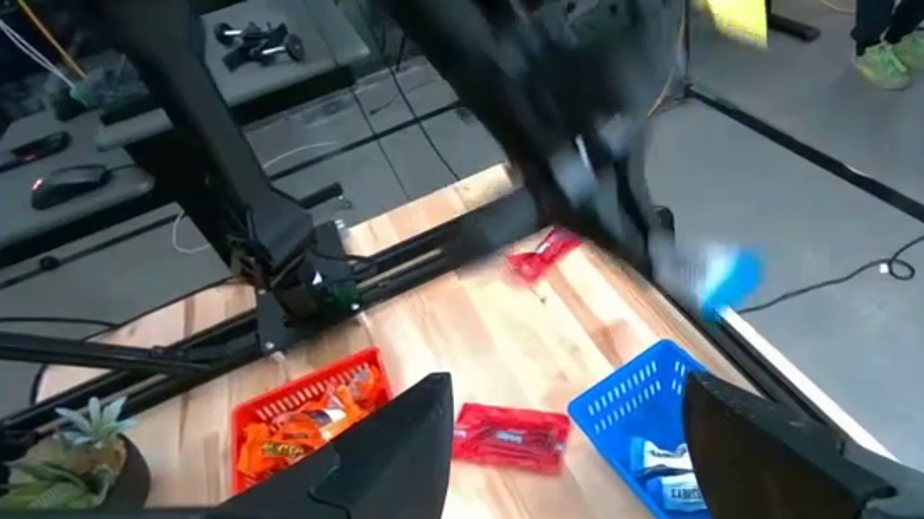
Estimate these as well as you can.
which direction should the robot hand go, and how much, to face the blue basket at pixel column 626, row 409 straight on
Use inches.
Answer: Slide 3.2in right and 8.3in down.
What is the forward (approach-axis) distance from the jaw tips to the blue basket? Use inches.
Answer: Approx. 13.1in.
